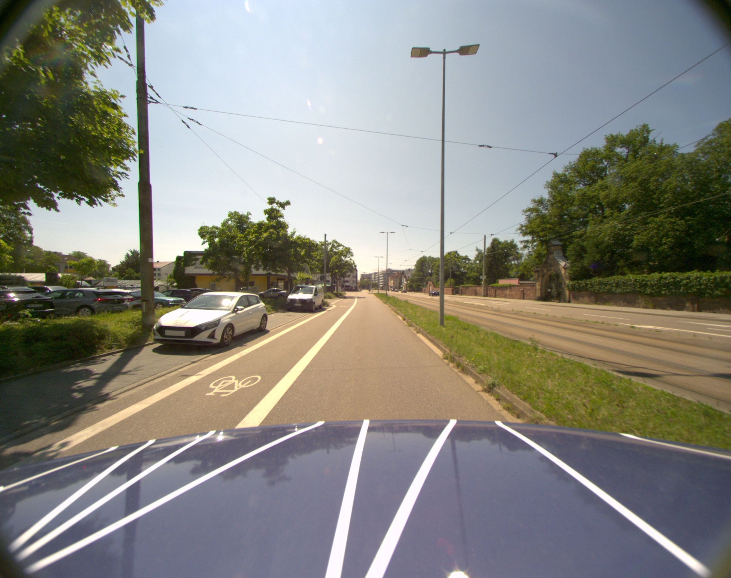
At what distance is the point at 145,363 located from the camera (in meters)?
5.82

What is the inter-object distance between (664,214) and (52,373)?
106ft

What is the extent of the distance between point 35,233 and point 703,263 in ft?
260

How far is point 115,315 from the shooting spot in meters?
12.8

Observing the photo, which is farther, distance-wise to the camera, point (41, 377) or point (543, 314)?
point (543, 314)

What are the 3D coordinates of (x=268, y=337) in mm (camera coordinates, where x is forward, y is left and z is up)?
(9190, 3509, -1649)

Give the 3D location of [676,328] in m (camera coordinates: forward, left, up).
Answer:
(10.83, -13.05, -1.52)

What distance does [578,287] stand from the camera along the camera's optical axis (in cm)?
2440

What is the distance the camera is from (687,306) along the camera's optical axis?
633 inches

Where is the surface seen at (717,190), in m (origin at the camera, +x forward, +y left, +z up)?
(21.87, -29.86, 8.58)

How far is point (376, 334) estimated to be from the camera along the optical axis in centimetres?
947

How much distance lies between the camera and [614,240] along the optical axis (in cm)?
2155

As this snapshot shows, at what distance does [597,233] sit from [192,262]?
49.9 meters

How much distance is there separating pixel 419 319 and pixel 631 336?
722 cm

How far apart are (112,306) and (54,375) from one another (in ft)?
36.0

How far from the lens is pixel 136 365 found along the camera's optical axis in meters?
5.65

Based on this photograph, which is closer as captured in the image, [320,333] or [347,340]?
[347,340]

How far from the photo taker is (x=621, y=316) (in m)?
15.0

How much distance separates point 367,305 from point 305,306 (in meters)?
8.49

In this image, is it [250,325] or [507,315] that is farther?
[507,315]

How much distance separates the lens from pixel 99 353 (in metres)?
5.79

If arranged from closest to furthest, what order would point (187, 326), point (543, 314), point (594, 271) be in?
1. point (187, 326)
2. point (543, 314)
3. point (594, 271)

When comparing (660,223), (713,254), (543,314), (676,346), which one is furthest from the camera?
(713,254)
